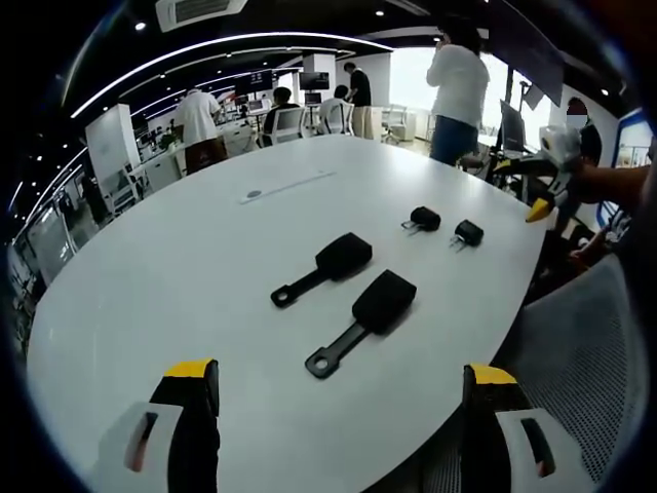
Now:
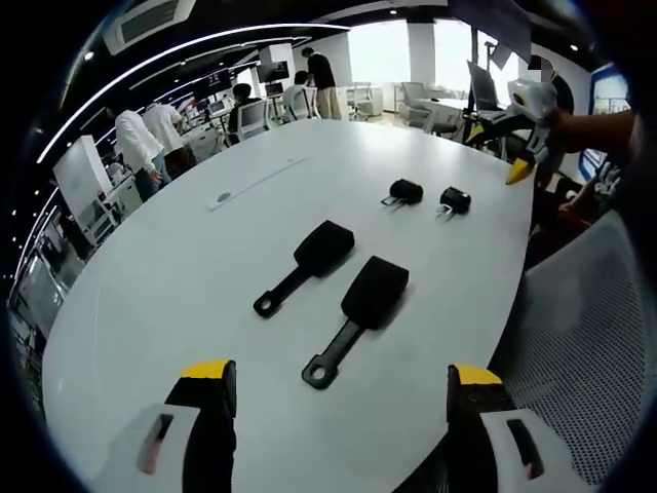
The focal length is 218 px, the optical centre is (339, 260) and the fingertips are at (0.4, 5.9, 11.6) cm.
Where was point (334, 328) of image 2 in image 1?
[342, 327]
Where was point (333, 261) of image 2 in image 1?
[350, 269]
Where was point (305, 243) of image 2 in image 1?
[327, 249]
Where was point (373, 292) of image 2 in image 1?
[382, 301]
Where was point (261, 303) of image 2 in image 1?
[278, 294]
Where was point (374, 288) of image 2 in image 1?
[383, 297]
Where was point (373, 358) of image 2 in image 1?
[375, 359]
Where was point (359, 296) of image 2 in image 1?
[369, 302]
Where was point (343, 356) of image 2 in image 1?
[346, 353]
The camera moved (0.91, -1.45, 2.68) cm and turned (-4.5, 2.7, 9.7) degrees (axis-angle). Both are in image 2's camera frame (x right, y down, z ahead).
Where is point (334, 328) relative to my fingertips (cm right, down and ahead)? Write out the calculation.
Same point in image 1: (342, 327)
Lens distortion: small
Corrected for the turn = (342, 327) rotated by (4.5, -2.7, -9.7) degrees = (341, 308)
Shift in y = 308 − 328 = -20 px
Pixels from centre = 308 − 260 = 48 px
Depth = (focal length × move down − pixels from centre × move ahead) ÷ shift = (218 × (-1.45) − 48 × 2.68) ÷ (-20) = (-316.1 − 128.64) ÷ (-20) = -444.74 ÷ (-20) = 22.2 cm
Right of the camera ≈ -0.6 cm
Down from the camera ≈ 7.2 cm
From the fingertips = (right, down, depth) − fingertips = (-0.6, 7.2, 22.2) − (0.4, 5.9, 11.6) = (-1.0, 1.3, 10.6) cm
Between the fingers? no
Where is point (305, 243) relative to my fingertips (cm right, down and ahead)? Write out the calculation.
Same point in image 1: (327, 249)
Lens distortion: small
Corrected for the turn = (327, 249) rotated by (4.5, -2.7, -9.7) degrees = (313, 235)
Shift in x = 313 − 305 = 8 px, too small to triangulate
Depth by eye ≈ 27.9 cm
Right of the camera = (x − centre x) × depth ÷ focal length = (305 − 339) × 27.9 ÷ 218 = -4.4 cm
Down from the camera = (y − centre y) × depth ÷ focal length = (243 − 260) × 27.9 ÷ 218 = -2.2 cm
From the fingertips = (right, down, depth) − fingertips = (-4.4, -2.2, 27.9) − (0.4, 5.9, 11.6) = (-4.8, -8.1, 16.3) cm
Between the fingers? no
